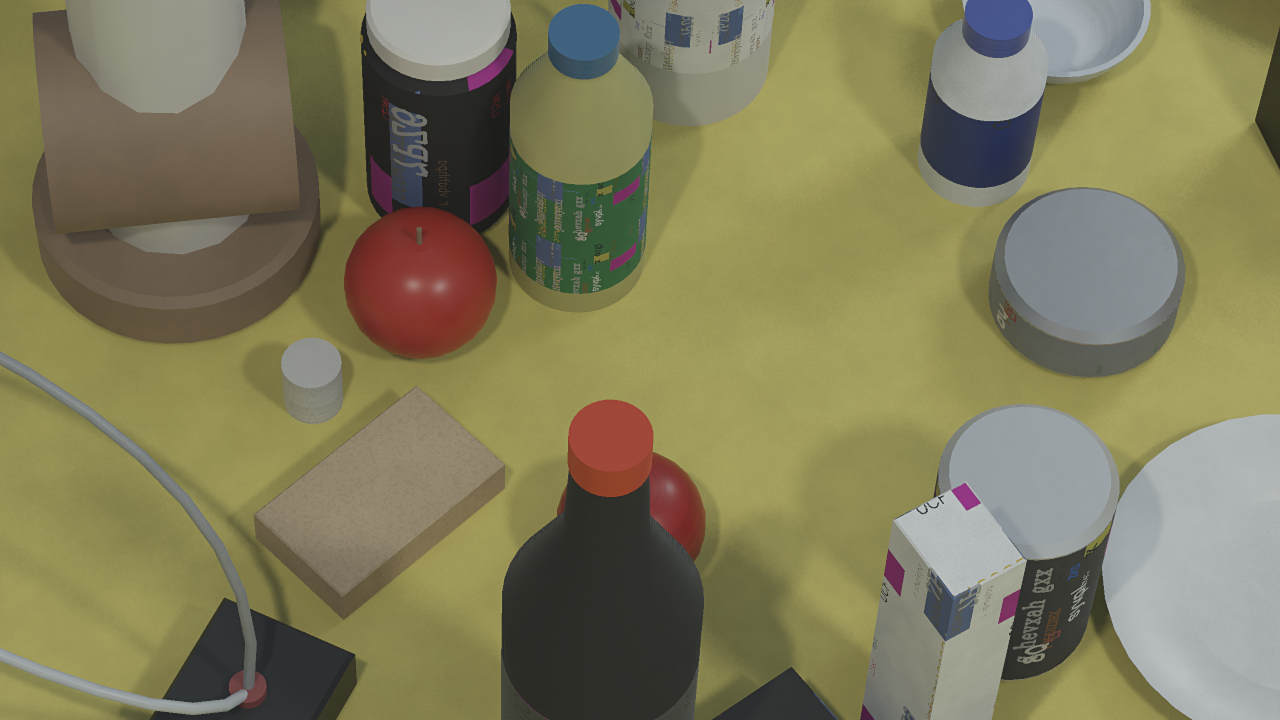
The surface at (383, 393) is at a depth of 1.8 metres.
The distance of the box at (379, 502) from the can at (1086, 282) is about 0.3 metres.
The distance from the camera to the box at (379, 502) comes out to 1.7 metres.
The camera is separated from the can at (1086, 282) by 1.8 metres.
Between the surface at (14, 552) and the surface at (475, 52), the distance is 0.3 metres.
